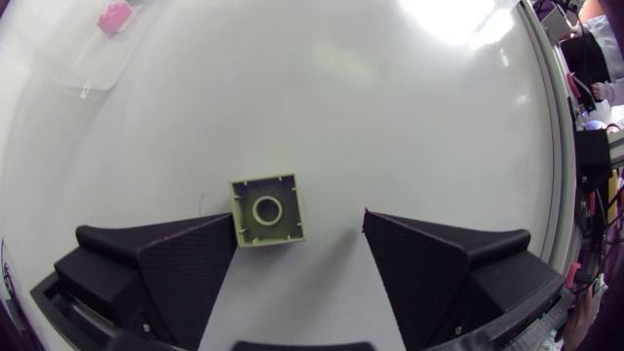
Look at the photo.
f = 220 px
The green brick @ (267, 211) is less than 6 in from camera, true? Yes
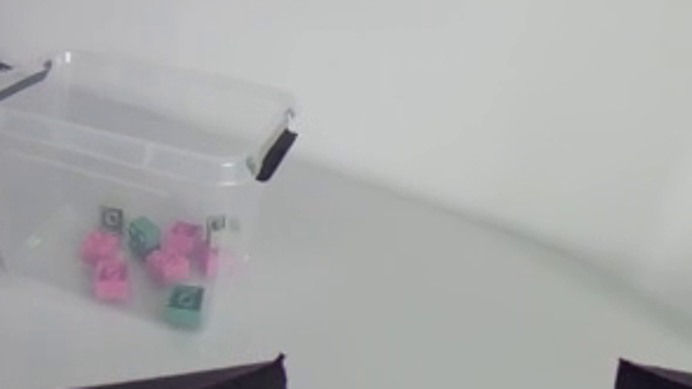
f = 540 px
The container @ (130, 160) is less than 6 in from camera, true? No
